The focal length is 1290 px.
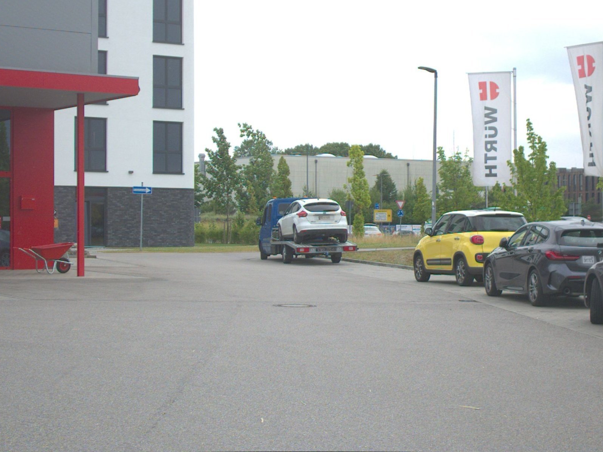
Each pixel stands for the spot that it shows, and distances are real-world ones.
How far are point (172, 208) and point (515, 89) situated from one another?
23.6 meters

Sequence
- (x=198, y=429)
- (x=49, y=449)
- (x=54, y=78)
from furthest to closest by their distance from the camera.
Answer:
1. (x=54, y=78)
2. (x=198, y=429)
3. (x=49, y=449)

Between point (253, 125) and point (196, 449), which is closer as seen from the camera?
point (196, 449)

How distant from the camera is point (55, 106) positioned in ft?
106

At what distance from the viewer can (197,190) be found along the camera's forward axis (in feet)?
209

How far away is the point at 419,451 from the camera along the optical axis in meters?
8.22

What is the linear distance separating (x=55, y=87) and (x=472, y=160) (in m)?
22.6

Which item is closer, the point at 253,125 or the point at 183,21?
the point at 183,21

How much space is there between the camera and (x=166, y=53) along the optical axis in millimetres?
62873

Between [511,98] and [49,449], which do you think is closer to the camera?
[49,449]

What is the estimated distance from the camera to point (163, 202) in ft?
206

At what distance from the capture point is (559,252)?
2145cm

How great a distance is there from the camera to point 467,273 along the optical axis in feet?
92.0

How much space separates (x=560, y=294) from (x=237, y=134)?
176 ft

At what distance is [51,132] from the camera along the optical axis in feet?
106

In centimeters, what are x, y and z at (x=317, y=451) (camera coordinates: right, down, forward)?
(10, 142, 815)

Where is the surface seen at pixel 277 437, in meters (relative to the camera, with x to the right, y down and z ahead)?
(-0.16, 1.42, 8.73)

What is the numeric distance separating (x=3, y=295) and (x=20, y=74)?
21.8 ft

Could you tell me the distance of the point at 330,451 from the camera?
8.21 metres

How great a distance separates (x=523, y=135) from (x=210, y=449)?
1462 inches

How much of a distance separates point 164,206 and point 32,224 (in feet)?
101

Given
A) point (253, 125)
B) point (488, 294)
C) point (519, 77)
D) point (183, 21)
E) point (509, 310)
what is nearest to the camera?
point (509, 310)

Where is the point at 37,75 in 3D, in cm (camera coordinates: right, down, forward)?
(-556, -315, 2711)
